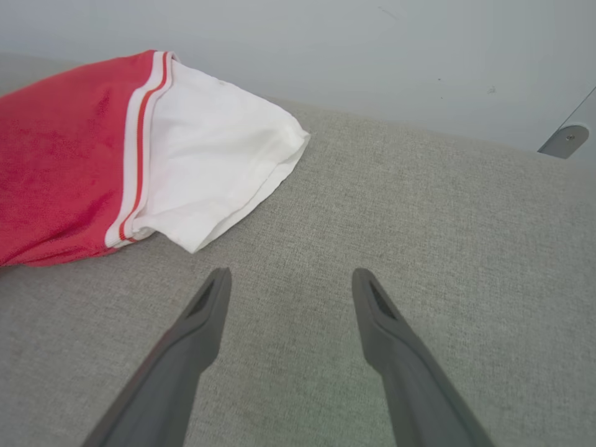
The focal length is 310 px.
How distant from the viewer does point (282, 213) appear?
21.2 centimetres

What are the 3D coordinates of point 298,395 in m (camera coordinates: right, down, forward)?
(0.000, 0.089, 0.158)

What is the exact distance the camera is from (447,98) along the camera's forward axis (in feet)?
1.30

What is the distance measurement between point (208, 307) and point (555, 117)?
472 millimetres

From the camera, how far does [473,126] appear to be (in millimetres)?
418

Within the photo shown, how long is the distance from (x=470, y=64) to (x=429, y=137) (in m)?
0.16

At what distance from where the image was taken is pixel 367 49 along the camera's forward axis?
0.37 meters

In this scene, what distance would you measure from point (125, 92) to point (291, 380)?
20.9cm

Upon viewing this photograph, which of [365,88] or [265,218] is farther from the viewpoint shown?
[365,88]

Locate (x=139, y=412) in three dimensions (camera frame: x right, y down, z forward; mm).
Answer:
(-30, 37, 58)

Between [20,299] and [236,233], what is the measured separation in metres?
0.13

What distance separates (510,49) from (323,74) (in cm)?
21.1

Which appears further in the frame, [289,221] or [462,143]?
[462,143]

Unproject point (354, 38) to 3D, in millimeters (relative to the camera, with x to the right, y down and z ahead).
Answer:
(66, -218, 361)

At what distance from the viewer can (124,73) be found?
0.677 feet

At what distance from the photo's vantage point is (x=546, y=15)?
0.29m

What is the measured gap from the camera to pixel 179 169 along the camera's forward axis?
209 mm

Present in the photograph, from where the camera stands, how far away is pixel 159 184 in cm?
20.6

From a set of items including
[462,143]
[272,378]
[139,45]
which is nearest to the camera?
[272,378]

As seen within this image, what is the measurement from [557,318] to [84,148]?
12.28 inches

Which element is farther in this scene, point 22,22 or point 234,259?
point 22,22

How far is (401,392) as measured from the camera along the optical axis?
0.240ft

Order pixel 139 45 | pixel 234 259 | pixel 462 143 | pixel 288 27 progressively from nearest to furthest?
1. pixel 234 259
2. pixel 462 143
3. pixel 288 27
4. pixel 139 45
